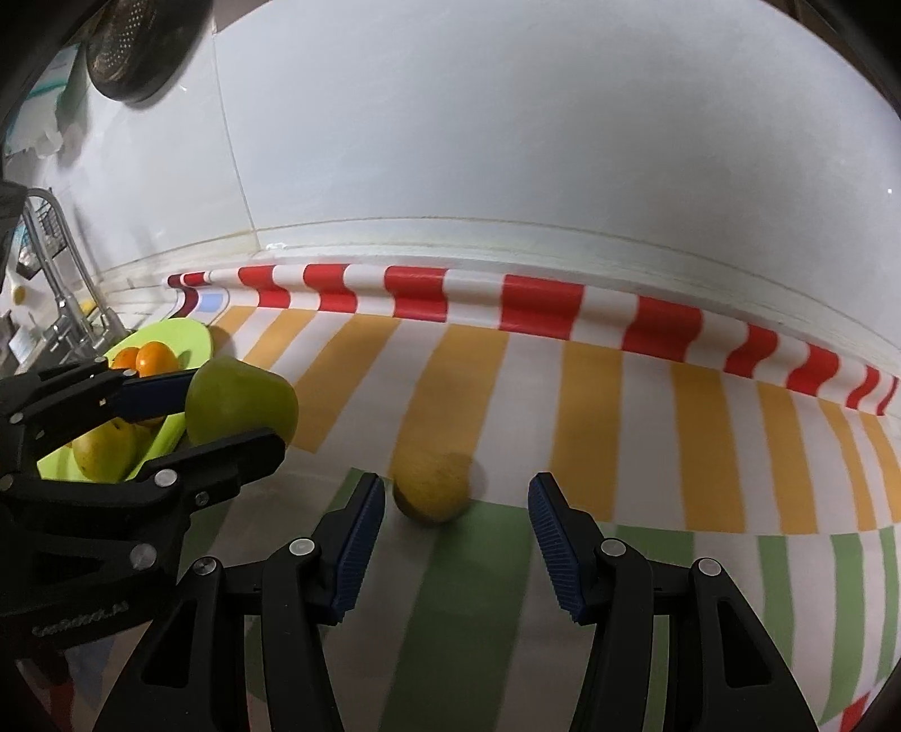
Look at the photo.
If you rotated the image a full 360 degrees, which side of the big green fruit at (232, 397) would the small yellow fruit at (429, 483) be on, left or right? right
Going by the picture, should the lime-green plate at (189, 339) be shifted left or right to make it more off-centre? left
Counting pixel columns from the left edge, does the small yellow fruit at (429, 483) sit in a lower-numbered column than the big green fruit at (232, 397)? no
